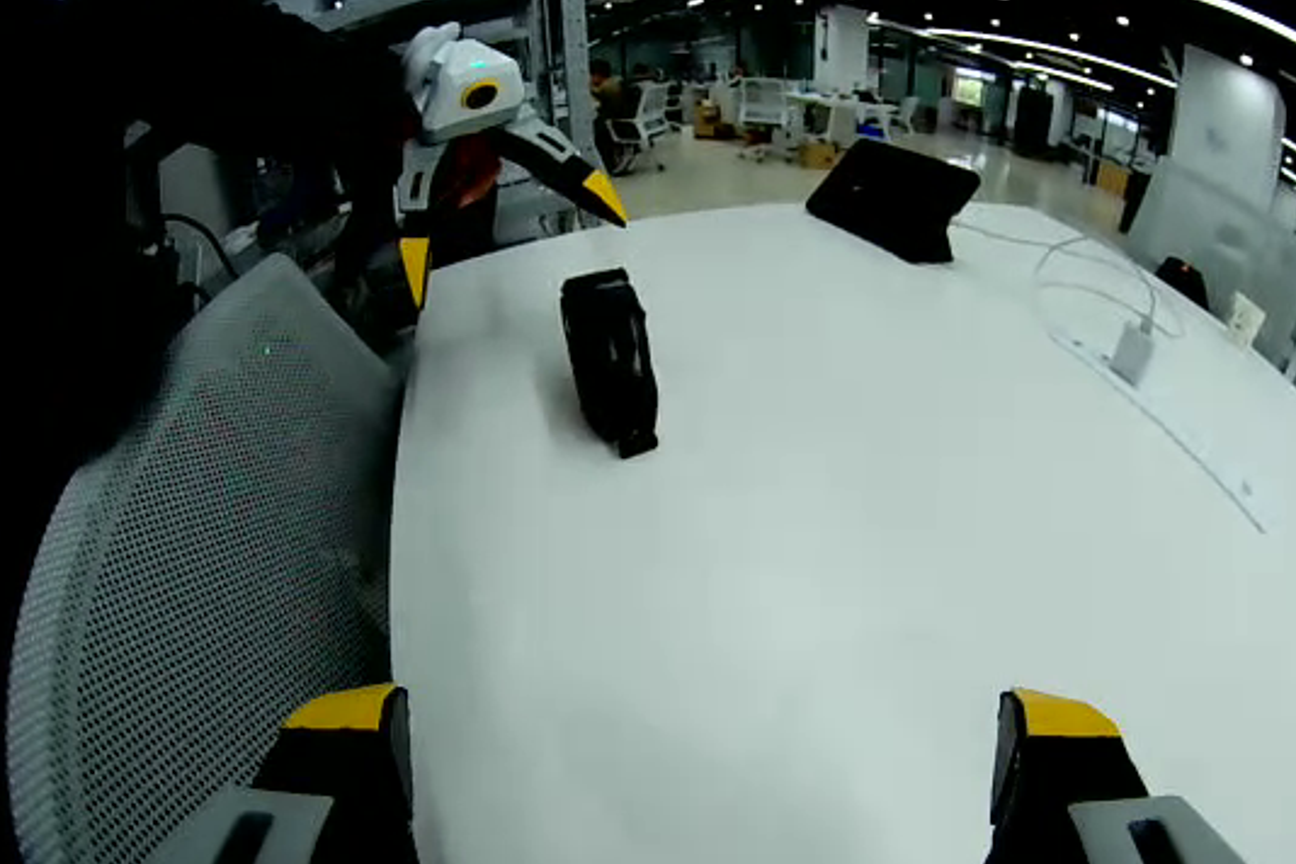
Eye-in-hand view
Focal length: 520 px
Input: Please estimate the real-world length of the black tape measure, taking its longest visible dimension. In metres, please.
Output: 0.112
